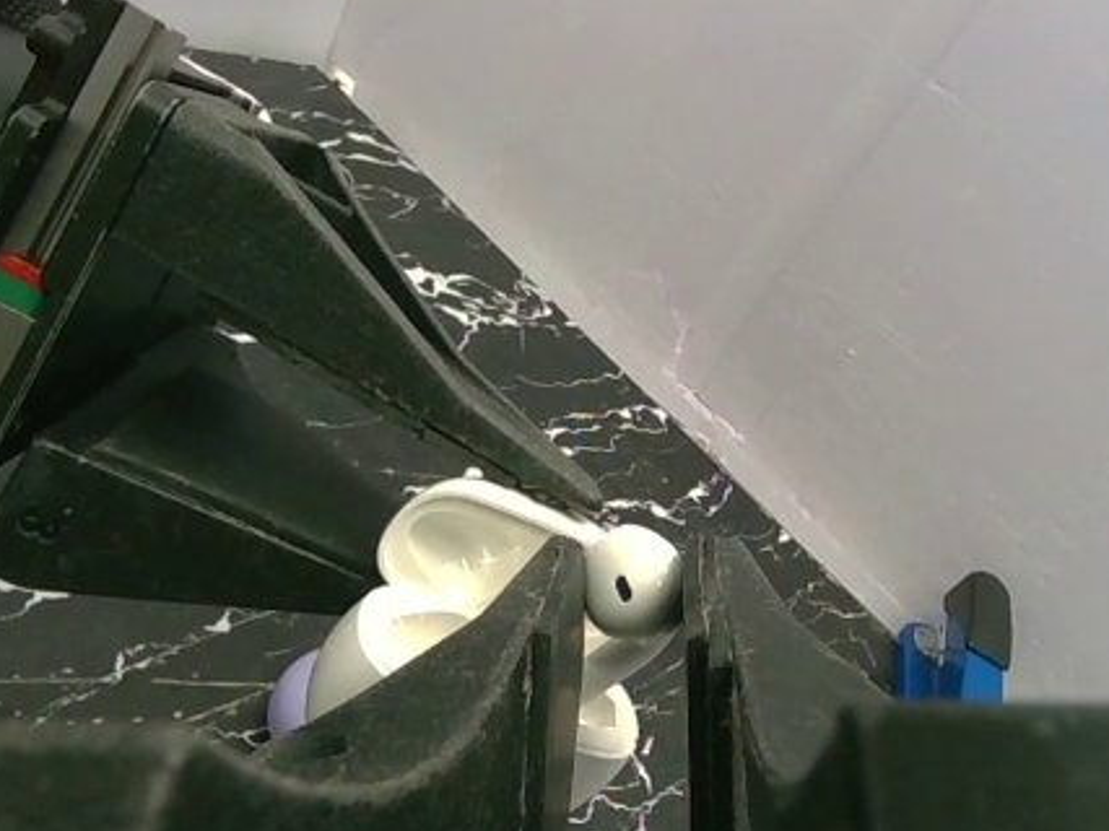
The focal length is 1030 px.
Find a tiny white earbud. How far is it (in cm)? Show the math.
Pixel: (635, 570)
Endpoints: (633, 525), (633, 634)
Apparent span = 634 − 525 = 109 px
Actual span ≈ 1.6 cm
Distance = focal length × actual span ÷ apparent span = 1030 × 1.6 ÷ 109 = 15.1 cm
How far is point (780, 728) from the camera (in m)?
0.076
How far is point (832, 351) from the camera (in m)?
0.593
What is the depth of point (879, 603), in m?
0.575
